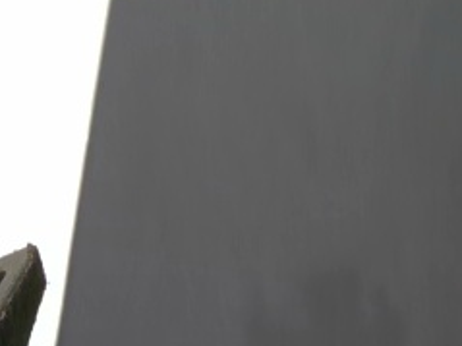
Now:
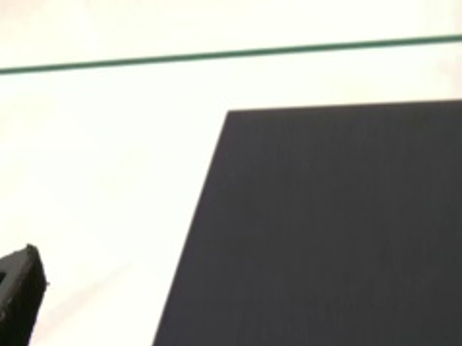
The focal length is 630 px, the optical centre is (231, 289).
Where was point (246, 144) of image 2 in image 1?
[140, 30]
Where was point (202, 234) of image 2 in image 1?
[102, 156]
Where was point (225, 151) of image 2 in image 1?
[116, 43]
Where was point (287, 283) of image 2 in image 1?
[207, 208]
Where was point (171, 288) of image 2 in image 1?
[75, 229]
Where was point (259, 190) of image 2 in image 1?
[163, 91]
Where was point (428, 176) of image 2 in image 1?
[356, 55]
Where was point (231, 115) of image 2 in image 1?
out of view
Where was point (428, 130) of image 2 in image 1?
out of view
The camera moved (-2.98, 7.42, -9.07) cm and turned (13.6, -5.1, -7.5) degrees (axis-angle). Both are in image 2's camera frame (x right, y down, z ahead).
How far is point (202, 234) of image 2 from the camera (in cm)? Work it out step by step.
Same point in image 1: (102, 156)
Lens distortion: small
Corrected for the turn = (102, 156) rotated by (-13.6, 5.1, 7.5) degrees = (170, 296)
Shift in y = 296 − 234 = 62 px
Pixels from centre = 296 − 289 = 7 px
Depth = (focal length × move down − pixels from centre × move ahead) / shift = (630 × 7.42 − 7 × (-9.07)) / 62 = (4674.6 − (-63.49)) / 62 = 4738.09 / 62 = 76.4 cm
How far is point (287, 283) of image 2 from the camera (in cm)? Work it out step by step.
Same point in image 1: (207, 208)
Lens distortion: small
Corrected for the turn = (207, 208) rotated by (-13.6, 5.1, 7.5) degrees = (264, 359)
Shift in y = 359 − 283 = 76 px
Pixels from centre = 359 − 289 = 70 px
Depth = (focal length × move down − pixels from centre × move ahead) / shift = (630 × 7.42 − 70 × (-9.07)) / 76 = (4674.6 − (-634.9)) / 76 = 5309.5 / 76 = 69.9 cm
